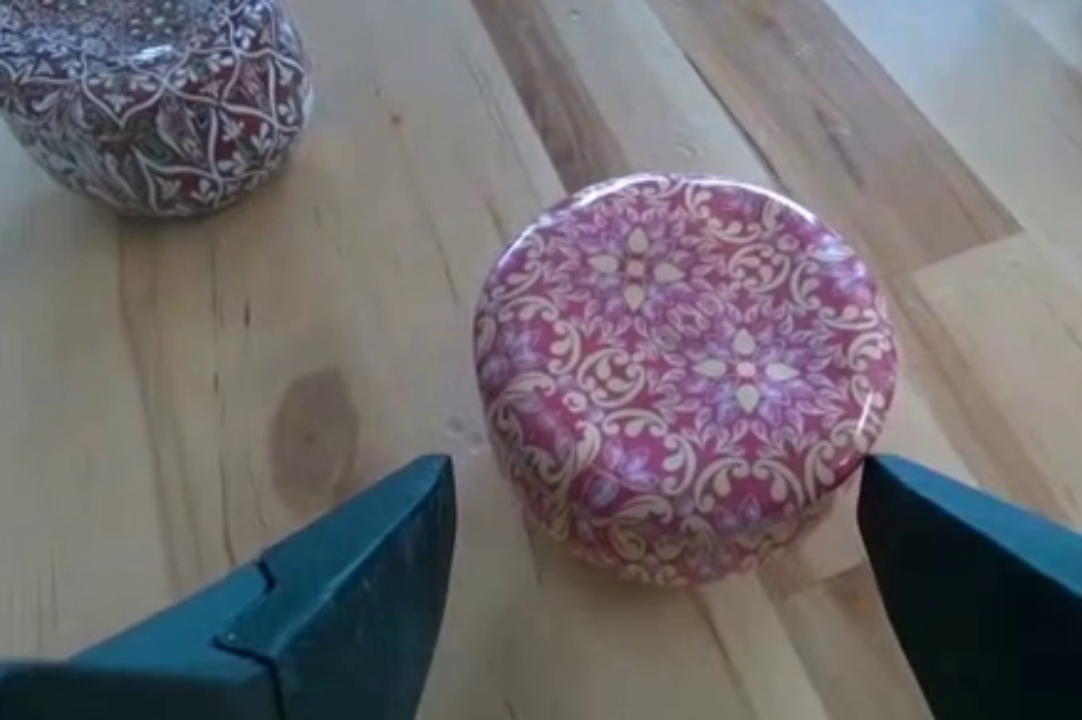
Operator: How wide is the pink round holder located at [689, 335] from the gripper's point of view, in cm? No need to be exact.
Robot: 6
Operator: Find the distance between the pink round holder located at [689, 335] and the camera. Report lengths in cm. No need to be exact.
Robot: 11
